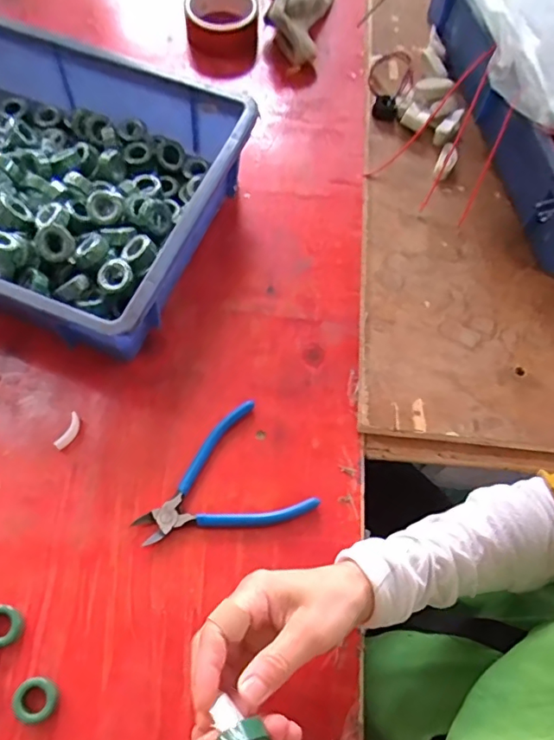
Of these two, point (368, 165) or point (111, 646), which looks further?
point (368, 165)

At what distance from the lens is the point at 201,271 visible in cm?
55.4

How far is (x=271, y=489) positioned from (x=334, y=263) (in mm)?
254

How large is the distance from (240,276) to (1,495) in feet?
1.007

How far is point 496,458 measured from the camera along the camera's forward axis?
1.597 feet

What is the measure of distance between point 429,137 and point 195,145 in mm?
259

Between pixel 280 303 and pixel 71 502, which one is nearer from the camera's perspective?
pixel 71 502

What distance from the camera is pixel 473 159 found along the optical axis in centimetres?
64.4

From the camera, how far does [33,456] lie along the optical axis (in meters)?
0.446

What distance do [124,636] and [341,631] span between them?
0.181 meters

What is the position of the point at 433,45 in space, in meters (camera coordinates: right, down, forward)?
(0.185, -0.377, 0.708)

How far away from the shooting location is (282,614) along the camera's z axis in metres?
0.315

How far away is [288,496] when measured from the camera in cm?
44.6

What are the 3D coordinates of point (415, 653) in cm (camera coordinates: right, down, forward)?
(12.1, 25.0, 43.1)

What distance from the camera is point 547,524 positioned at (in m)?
0.387

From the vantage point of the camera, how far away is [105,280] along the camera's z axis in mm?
475

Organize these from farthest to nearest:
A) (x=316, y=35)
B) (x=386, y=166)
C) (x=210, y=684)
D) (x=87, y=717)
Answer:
1. (x=316, y=35)
2. (x=386, y=166)
3. (x=87, y=717)
4. (x=210, y=684)

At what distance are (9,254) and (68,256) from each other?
4.9cm

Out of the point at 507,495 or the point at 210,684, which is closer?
the point at 210,684

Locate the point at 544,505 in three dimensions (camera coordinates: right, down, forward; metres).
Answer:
(0.203, 0.105, 0.396)

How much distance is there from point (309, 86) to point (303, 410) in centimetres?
42.8

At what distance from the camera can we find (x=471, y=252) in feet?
1.890

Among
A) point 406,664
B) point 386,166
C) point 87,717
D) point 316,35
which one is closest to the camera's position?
point 87,717
